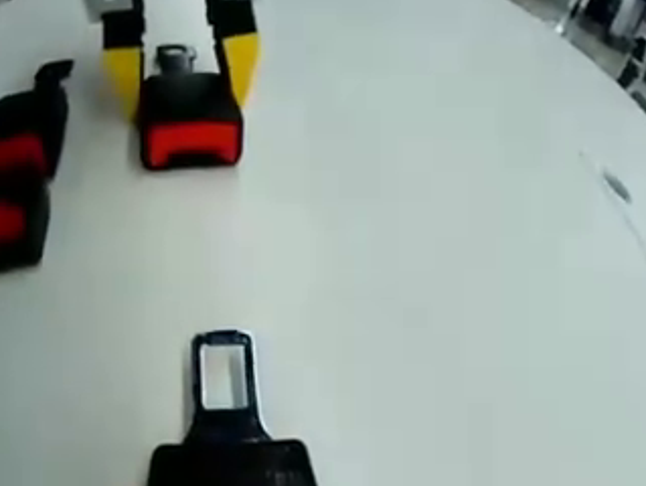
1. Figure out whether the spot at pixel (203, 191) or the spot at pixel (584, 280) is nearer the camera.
the spot at pixel (203, 191)
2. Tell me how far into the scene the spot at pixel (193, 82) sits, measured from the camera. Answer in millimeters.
220 millimetres
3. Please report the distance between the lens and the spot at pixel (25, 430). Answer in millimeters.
110 millimetres
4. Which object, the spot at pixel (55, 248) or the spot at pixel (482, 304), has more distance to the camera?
the spot at pixel (482, 304)
